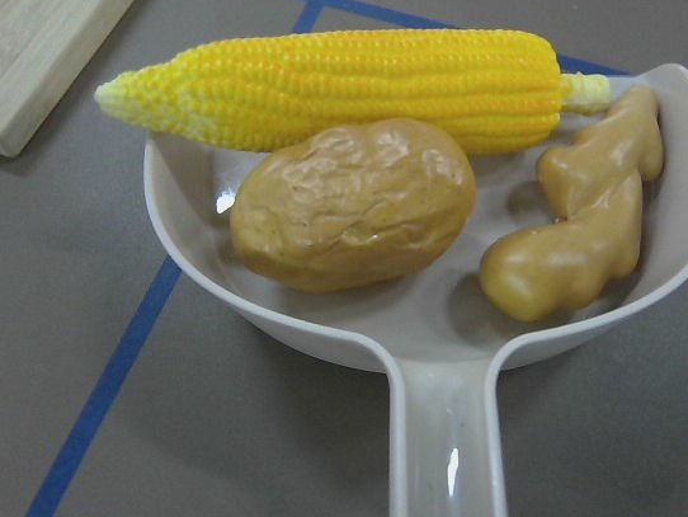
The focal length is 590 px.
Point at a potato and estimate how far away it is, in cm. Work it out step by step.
Pixel: (353, 206)
Edge pixels: (232, 233), (474, 178)
Apparent span = √((474 − 232)² + (233 − 178)²) = 248 px
Actual span ≈ 8.7 cm
Depth = focal length × actual span / apparent span = 590 × 8.7 / 248 = 20.7 cm
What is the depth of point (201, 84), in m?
0.20
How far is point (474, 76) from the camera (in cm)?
22.6
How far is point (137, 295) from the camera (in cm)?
25.9
